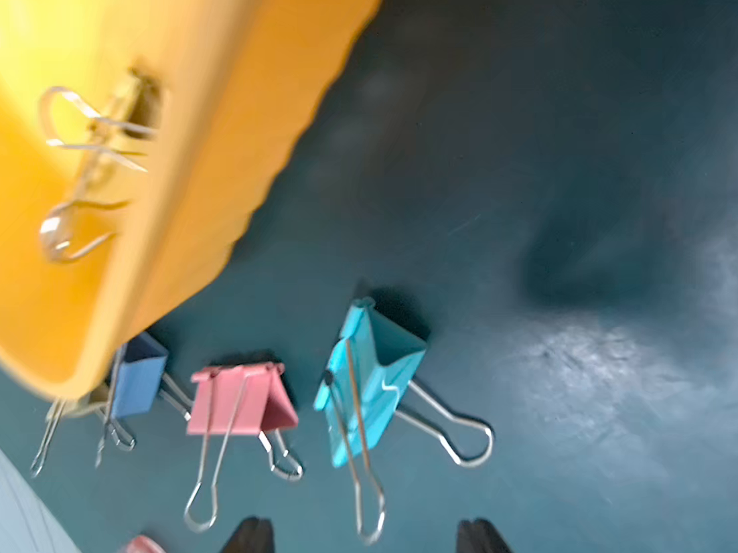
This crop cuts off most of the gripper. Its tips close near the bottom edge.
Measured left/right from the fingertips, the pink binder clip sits 4.8 cm to the left.
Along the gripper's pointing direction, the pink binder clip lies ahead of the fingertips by 8.6 cm.
